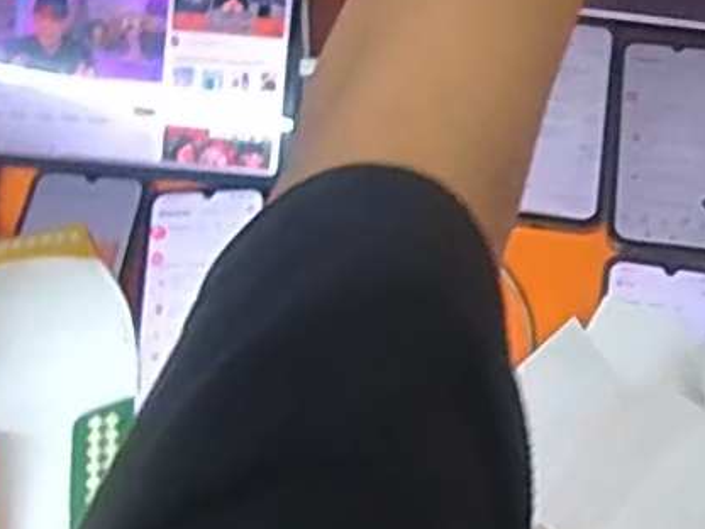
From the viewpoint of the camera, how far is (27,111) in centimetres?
69.1

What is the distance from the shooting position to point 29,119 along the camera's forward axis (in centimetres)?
69.1

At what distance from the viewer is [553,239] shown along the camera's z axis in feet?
2.125

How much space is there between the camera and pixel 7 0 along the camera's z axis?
68.9 centimetres

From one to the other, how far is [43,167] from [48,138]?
20 mm

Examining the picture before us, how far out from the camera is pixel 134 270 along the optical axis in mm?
651

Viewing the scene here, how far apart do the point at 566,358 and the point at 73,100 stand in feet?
1.187

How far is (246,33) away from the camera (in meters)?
0.669

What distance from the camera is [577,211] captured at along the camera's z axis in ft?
2.141

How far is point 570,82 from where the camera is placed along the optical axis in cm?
69.7

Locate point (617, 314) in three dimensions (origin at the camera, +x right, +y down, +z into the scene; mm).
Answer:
(158, 29, 608)

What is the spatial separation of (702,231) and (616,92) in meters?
0.117

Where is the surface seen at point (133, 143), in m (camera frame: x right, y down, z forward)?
(-0.145, -0.081, 0.684)

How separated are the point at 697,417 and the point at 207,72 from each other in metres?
0.370

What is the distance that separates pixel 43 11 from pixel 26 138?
86 mm

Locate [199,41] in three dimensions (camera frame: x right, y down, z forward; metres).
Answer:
(-0.101, -0.147, 0.673)

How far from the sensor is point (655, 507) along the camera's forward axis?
1.837 ft
